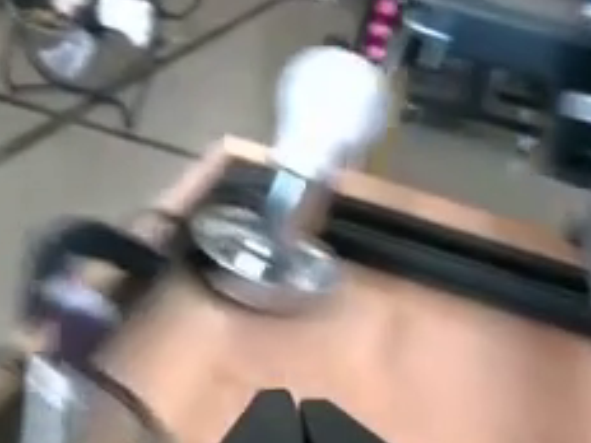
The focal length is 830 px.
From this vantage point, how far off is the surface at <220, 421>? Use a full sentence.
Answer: In this image, the depth of the surface at <220, 421> is roughly 15.8 inches.
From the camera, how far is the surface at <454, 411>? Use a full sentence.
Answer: The camera depth at the surface at <454, 411> is 18.1 inches.
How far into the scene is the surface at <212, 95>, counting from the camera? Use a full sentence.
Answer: The surface at <212, 95> sits 137.6 inches from the camera.
